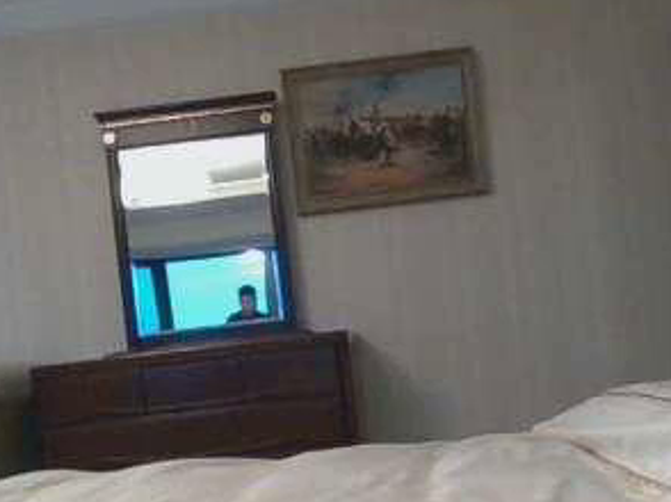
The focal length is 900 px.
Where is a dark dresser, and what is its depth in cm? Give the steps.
Location: (275, 393)
Edge pixels: (39, 425), (350, 386)
Apparent size = sqrt((350 - 39)^2 + (425 - 386)^2) = 313 px
Real size ≈ 112.8 cm
Distance = focal length * real size / apparent size = 900 * 112.8 / 313 = 324.3 cm
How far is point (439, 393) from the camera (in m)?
3.69
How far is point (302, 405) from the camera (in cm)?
319.9
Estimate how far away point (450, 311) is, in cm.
369.1
